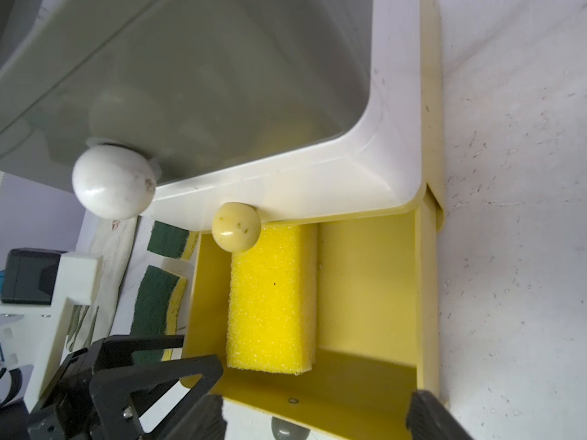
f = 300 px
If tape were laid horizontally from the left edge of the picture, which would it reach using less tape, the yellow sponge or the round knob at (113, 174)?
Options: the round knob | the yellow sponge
the round knob

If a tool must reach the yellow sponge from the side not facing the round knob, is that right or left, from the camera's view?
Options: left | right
right

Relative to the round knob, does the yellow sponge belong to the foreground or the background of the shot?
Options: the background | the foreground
the background

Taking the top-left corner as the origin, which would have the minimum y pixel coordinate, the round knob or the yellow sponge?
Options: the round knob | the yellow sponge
the round knob

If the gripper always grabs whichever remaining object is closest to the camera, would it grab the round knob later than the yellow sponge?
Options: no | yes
no

